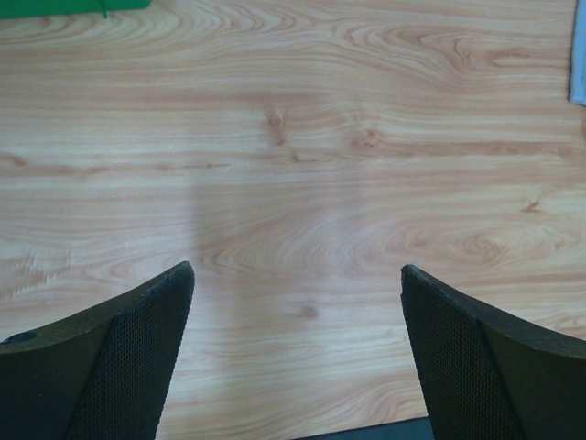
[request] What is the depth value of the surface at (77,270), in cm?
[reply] 28.8 cm
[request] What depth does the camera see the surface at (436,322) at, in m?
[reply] 0.109 m
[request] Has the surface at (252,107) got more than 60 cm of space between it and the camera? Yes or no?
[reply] No
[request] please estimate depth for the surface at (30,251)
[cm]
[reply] 28.1 cm
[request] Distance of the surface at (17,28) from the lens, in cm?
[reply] 28.0 cm
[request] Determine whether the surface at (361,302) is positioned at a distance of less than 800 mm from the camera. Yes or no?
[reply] Yes
